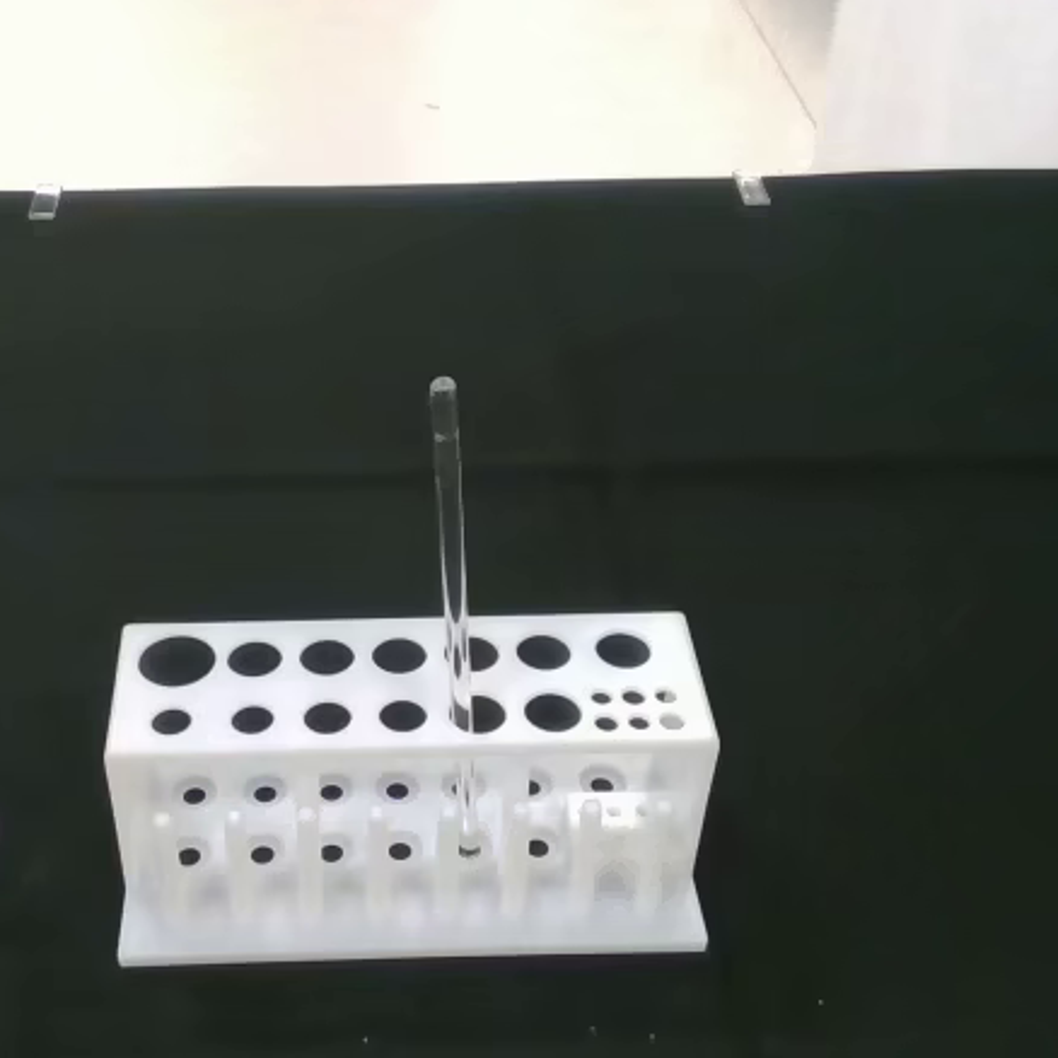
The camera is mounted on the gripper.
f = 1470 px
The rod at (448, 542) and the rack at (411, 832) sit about 6.8 inches from each other.
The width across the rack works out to 5.2 inches.
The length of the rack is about 8.9 inches.
